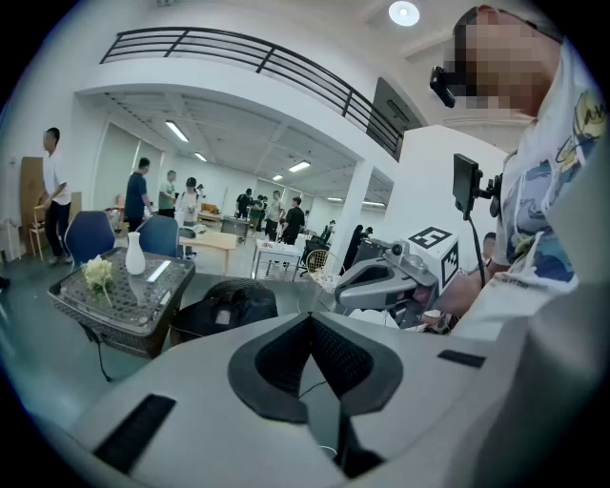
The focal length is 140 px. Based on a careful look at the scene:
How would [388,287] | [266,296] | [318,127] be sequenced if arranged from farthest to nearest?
[318,127], [266,296], [388,287]

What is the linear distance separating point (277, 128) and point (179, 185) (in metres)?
4.836

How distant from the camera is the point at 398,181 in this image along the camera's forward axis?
252.6 cm

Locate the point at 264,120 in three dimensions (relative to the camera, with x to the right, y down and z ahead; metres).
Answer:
(-0.772, -2.232, 2.097)

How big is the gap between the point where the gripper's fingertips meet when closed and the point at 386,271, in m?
0.142

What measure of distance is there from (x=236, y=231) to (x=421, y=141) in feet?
17.330

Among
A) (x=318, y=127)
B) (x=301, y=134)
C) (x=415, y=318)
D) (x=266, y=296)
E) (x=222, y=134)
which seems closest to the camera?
(x=415, y=318)

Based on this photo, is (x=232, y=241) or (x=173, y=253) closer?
(x=173, y=253)

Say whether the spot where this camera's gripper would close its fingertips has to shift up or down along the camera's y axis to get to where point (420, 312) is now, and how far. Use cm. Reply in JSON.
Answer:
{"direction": "down", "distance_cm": 5.0}

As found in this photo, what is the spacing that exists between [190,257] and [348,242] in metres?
3.123

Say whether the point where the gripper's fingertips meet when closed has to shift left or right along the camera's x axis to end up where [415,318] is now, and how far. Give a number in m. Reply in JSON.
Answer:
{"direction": "right", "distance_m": 0.163}

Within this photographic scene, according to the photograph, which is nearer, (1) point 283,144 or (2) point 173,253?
(2) point 173,253

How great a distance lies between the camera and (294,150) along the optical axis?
3.115m

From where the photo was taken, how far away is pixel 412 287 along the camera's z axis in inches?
5.98

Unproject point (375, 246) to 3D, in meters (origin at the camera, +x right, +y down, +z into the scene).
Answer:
(1.009, 0.051, 2.018)

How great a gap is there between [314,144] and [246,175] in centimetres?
351.8

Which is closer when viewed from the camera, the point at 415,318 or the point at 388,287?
the point at 388,287

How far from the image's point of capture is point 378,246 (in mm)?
1963

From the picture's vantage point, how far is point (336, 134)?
6.183 ft

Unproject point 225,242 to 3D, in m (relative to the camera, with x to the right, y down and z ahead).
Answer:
(-1.185, -0.006, 1.930)

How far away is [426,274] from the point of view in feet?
0.509

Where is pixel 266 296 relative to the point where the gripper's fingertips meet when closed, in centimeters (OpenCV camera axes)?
(-23.0, 24.3, 63.7)

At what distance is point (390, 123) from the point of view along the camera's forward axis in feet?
7.820

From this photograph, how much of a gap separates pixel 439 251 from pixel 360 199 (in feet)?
8.318

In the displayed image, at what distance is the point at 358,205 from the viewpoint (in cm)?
244.3

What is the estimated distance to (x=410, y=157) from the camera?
2298 millimetres

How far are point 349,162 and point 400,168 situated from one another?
115.5cm
